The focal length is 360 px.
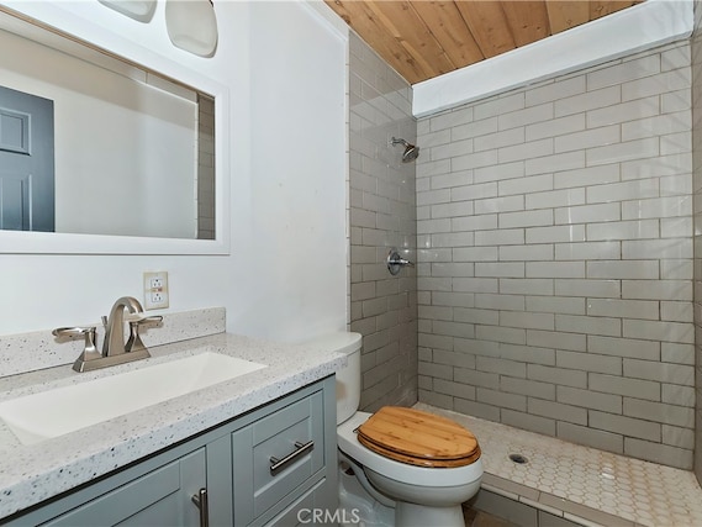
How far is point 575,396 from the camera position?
2093mm

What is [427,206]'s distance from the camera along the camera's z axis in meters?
2.59

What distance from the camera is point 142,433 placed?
53cm

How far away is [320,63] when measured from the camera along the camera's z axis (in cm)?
178

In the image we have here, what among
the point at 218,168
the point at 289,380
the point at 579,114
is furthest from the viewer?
the point at 579,114

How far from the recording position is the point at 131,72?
1.07 metres

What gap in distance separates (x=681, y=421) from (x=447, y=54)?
232cm

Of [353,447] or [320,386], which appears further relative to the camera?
[353,447]

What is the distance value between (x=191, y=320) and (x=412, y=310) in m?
1.68

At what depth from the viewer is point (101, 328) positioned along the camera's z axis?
3.10 ft

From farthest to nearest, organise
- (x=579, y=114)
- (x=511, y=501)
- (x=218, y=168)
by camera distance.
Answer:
(x=579, y=114) > (x=511, y=501) > (x=218, y=168)

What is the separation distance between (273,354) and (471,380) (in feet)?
6.01

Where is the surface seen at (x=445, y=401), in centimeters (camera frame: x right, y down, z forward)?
(65, 95, 251)

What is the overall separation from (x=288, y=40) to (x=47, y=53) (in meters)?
0.96

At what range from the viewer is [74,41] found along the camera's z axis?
37.2 inches

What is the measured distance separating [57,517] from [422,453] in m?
1.07

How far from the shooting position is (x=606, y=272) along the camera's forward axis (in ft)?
6.61

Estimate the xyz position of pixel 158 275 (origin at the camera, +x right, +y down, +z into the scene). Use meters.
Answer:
(-0.59, 0.04, 1.09)

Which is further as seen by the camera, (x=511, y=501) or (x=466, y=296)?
(x=466, y=296)

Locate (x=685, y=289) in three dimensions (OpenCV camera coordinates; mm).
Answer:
(1630, 127, 1840)

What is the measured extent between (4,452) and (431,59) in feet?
8.33

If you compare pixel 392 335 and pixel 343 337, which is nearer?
pixel 343 337

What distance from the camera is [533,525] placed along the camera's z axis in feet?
5.18
